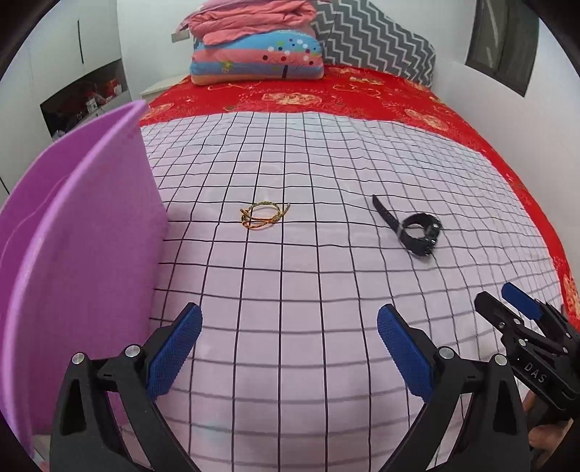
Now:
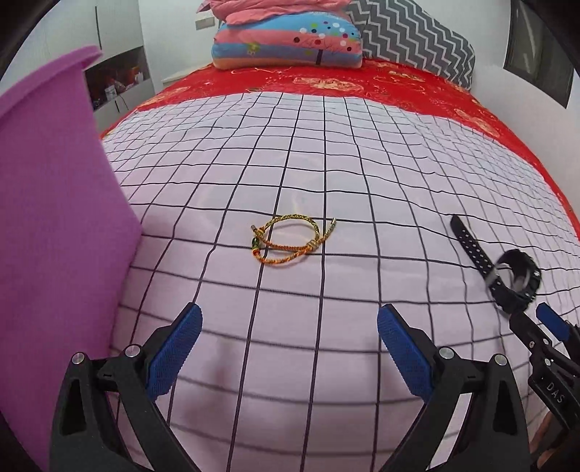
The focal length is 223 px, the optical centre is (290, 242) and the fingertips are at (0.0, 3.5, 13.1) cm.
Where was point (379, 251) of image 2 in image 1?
[316, 219]
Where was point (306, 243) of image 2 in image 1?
[272, 216]
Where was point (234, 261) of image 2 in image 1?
[231, 229]
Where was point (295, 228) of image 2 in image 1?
[265, 209]
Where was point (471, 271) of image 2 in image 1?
[385, 229]
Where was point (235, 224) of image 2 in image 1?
[229, 209]
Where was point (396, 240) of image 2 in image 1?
[328, 212]
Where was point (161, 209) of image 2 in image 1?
[179, 204]
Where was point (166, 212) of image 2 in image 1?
[183, 205]
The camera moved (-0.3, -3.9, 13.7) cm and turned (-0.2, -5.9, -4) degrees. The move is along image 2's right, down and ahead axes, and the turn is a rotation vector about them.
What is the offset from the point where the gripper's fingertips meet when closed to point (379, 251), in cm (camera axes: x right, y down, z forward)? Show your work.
Match in image 1: (316, 219)
Lens distortion: too large to triangulate
Depth ≈ 18.4 cm
Right of the camera ≈ 7.8 cm
Down from the camera ≈ 0.8 cm
From the fingertips = (right, down, depth) − fingertips = (7.8, 0.8, 18.4) − (0.0, 3.5, 13.1) = (7.8, -2.7, 5.3) cm
Would closing now pinch that exact spot? no
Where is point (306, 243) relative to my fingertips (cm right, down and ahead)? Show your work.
Match in image 1: (272, 216)
Lens distortion: small
With the camera's turn undone = (272, 216) rotated by (0.2, 5.9, 4) degrees = (297, 215)
Parallax in y = 215 − 243 = -28 px
Pixels from centre = 215 − 242 = -27 px
Depth = (focal length × move down − pixels from centre × move ahead) / parallax = (223 × (-3.9) − (-27) × 13.7) / (-28) = (-869.7 − (-369.9)) / (-28) = -499.8 / (-28) = 17.9 cm
Right of the camera = (x − centre x) × depth / focal length = (306 − 290) × 17.9 / 223 = 1.3 cm
Down from the camera = (y − centre y) × depth / focal length = (243 − 242) × 17.9 / 223 = 0.1 cm
From the fingertips = (right, down, depth) − fingertips = (1.3, 0.1, 17.9) − (0.0, 3.5, 13.1) = (1.3, -3.4, 4.8) cm
Would closing now pinch that exact spot? no
